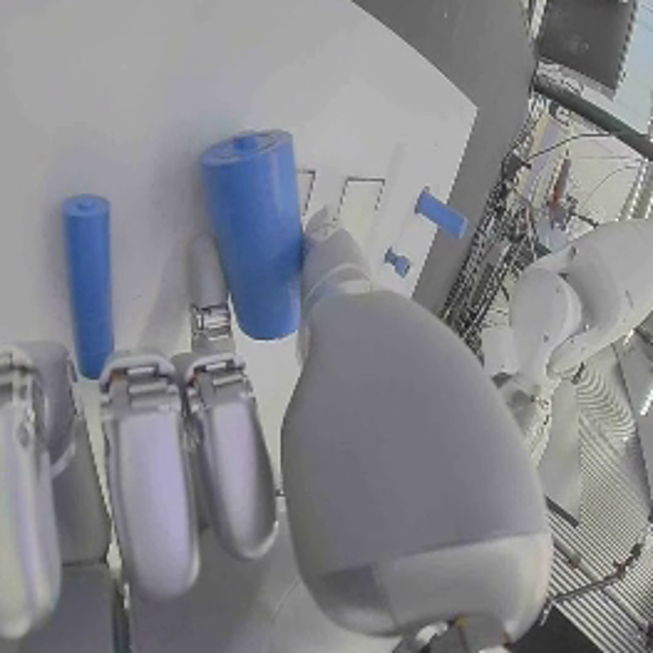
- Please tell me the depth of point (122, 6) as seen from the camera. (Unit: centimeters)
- About 6.6 centimeters
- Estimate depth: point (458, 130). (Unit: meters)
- About 0.296 meters
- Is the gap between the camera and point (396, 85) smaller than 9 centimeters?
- No
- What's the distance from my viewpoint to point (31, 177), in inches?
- About 2.7 inches
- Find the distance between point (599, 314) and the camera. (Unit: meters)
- About 0.315 meters
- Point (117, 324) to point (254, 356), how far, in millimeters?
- About 93 millimeters
